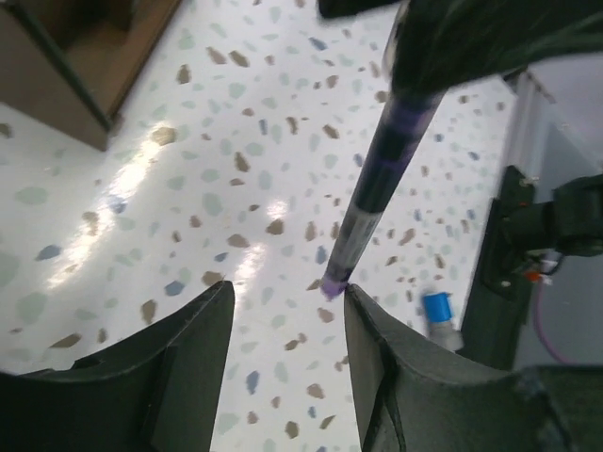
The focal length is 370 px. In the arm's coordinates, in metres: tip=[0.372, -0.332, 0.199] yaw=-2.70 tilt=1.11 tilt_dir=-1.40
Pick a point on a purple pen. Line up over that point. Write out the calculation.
Purple pen: pixel (397, 145)
Going straight down, the gripper lands at: (191, 295)
Error right in the picture ≈ -0.015 m, ignoring height (the point only appears right of the landing spot because of the viewpoint)
Error up in the picture ≈ 0.026 m
Picture right, in the arm's axes = (cos(yaw), sin(yaw)) = (cos(-2.70), sin(-2.70)) = (-0.904, -0.427)
Picture up, in the arm's axes = (-sin(yaw), cos(yaw)) = (0.427, -0.904)
Move = error right * picture right + error up * picture up = -0.015 * (-0.904, -0.427) + 0.026 * (0.427, -0.904) = (0.025, -0.017) m
New position = tip + move = (0.372, -0.332) + (0.025, -0.017) = (0.397, -0.349) m
Distance to move = sqrt(0.025^2 + (-0.017)^2) = 0.030 m
Lined up before moving (within 0.02 m)? 0.030 >= 0.02, so no
